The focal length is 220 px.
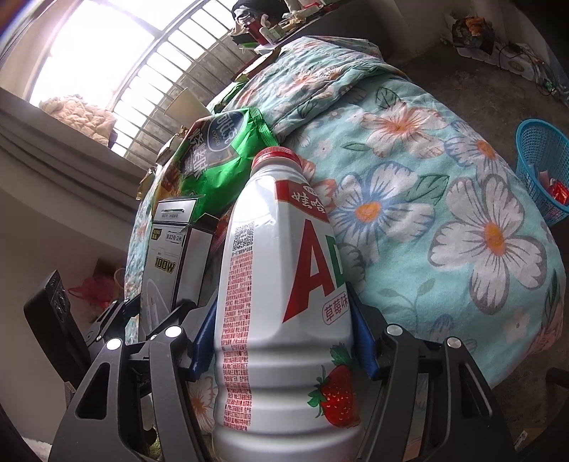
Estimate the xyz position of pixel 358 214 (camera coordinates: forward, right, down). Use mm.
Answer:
(132, 48, -13)

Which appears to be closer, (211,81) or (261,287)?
(261,287)

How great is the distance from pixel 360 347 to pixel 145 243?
0.379 meters

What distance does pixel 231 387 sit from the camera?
66 millimetres

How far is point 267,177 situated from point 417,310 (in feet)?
0.348

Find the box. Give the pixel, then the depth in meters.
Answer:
(167,256), 0.182 meters

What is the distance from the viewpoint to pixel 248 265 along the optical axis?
91 millimetres

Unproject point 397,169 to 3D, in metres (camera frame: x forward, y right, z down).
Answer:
(0.124, 0.075, -0.043)

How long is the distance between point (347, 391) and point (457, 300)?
0.066m

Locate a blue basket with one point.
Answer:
[544,160]

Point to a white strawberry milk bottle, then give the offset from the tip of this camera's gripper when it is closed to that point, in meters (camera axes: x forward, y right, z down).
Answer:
(285,249), offset (-0.040, 0.000, -0.031)

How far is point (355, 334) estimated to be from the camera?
0.277ft

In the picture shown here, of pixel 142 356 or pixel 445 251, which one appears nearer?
pixel 142 356

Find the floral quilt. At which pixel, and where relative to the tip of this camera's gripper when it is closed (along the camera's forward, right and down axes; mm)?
[445, 213], offset (-34, 88, -48)

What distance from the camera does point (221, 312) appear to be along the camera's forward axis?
0.086 metres

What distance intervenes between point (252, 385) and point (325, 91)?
9.31 inches

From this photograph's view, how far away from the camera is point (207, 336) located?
82mm

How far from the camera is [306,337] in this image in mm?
71

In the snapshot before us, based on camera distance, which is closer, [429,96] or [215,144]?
[429,96]

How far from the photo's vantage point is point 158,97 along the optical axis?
162.2cm

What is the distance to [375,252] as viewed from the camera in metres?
0.116
